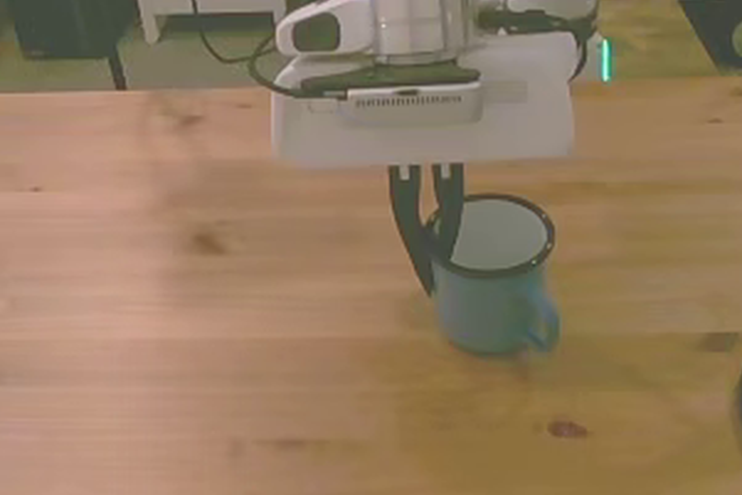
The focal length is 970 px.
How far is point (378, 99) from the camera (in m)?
0.628
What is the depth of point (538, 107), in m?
0.617
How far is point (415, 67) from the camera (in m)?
0.603
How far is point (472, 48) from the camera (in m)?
0.612
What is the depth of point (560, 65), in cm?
61.0
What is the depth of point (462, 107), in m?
0.622
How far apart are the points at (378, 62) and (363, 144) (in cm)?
5.6
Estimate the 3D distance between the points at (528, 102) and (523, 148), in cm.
3.2
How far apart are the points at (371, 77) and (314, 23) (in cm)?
5.2
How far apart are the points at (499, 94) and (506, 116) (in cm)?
1.5
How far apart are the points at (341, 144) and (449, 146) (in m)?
0.072
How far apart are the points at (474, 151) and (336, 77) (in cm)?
10.2
